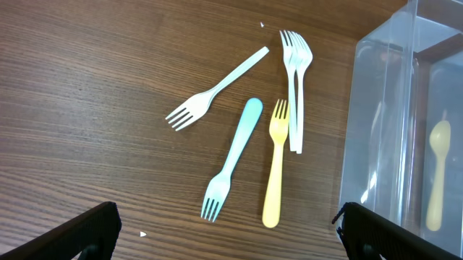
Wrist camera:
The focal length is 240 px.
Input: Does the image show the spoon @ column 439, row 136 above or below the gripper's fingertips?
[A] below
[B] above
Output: [B]
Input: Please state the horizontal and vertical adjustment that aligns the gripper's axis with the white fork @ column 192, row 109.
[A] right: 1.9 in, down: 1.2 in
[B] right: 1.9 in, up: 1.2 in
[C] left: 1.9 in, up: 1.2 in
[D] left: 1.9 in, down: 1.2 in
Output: [D]
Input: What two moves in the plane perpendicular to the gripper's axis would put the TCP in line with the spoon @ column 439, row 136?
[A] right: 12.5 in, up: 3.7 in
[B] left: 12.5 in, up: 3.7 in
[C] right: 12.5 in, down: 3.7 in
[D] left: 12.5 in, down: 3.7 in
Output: [C]
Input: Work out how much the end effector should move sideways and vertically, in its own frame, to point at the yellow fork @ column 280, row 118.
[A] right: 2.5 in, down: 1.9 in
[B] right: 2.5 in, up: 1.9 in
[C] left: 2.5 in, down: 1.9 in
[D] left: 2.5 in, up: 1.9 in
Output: [A]
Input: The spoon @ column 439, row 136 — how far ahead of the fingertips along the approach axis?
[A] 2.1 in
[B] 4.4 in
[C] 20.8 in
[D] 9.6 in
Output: [D]
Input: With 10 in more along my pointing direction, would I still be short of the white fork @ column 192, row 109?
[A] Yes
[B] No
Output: [B]
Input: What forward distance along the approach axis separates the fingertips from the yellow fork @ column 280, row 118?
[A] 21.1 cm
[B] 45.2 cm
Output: [A]
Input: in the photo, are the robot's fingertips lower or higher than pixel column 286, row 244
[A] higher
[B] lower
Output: [A]
